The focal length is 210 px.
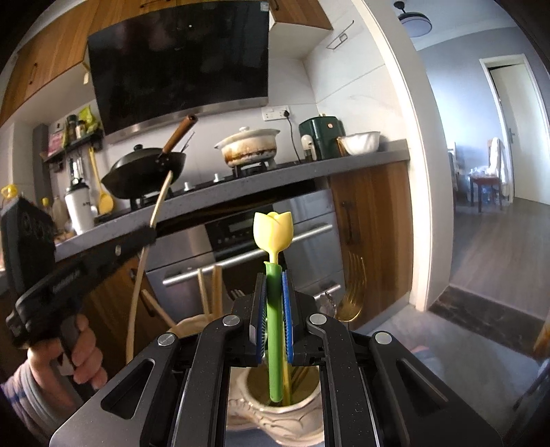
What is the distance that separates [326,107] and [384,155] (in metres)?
0.640

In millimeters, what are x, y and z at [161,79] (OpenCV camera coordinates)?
(-537, -699, 710)

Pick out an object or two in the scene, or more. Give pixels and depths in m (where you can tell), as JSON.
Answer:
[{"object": "grey counter", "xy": [343, 169], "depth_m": 0.616}, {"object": "steel oven", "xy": [302, 237], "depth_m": 0.578}, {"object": "yellow tulip-headed utensil", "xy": [272, 230], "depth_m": 0.128}, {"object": "open doorway", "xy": [508, 138]}, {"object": "cream embossed jar", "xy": [292, 424]}, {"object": "wooden utensil", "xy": [137, 285]}]

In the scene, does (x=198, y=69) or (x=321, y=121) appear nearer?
(x=198, y=69)

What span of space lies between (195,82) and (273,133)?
50.9 cm

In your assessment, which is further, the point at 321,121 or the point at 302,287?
the point at 321,121

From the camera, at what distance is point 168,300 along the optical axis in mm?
511

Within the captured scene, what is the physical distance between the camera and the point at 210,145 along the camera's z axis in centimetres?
101.2

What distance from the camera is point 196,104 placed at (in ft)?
2.892

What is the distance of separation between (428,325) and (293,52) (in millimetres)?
1691

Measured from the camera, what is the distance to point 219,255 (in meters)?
0.549

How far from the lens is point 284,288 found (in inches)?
4.01

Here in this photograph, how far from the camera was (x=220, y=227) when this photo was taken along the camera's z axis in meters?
0.539

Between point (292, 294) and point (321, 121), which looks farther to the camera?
point (321, 121)

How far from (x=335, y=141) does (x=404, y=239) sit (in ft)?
1.972

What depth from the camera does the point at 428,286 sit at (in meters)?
0.805

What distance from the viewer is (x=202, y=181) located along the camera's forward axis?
3.368 ft

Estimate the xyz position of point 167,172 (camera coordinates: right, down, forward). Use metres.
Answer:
(-0.373, -0.190, 0.649)
